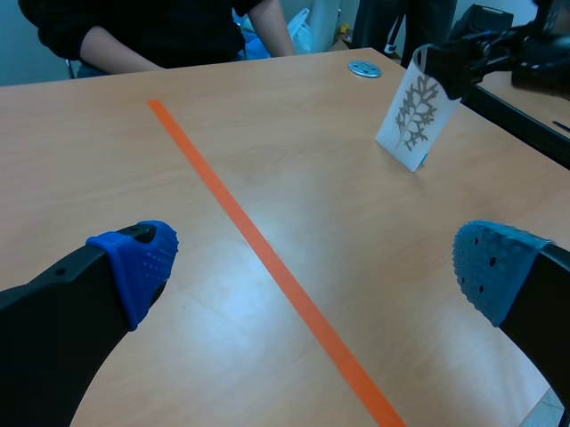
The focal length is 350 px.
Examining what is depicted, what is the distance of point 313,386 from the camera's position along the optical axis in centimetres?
29.2

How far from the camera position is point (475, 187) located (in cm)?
52.5

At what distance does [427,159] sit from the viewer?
21.75 inches

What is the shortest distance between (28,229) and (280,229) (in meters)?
0.256

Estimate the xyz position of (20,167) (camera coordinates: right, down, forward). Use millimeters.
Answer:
(-306, -61, 397)

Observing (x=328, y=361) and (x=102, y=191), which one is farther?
(x=102, y=191)

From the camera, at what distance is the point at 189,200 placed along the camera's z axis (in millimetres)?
407

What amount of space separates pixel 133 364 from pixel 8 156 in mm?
307

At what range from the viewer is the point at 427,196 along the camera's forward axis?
489mm

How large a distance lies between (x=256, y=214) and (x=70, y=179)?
0.712 ft

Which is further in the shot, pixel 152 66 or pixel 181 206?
pixel 152 66

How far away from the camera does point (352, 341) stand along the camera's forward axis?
1.065ft

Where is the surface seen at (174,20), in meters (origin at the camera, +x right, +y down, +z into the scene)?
(-0.247, -0.436, 0.751)

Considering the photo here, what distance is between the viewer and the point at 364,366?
1.020 feet

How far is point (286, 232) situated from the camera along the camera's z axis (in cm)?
40.0

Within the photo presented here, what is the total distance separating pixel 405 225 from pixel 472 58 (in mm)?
200

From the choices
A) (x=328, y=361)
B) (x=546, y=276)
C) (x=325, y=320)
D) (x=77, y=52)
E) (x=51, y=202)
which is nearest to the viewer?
(x=546, y=276)

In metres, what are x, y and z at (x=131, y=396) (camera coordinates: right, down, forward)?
(-0.119, 0.134, 0.264)

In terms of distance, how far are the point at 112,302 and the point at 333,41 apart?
227.9cm

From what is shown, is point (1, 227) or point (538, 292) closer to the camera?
point (538, 292)

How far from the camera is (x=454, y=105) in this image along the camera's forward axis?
0.439m

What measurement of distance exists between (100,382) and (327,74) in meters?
0.635

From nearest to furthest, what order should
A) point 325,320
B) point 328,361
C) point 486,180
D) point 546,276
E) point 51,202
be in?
point 546,276 → point 328,361 → point 325,320 → point 51,202 → point 486,180
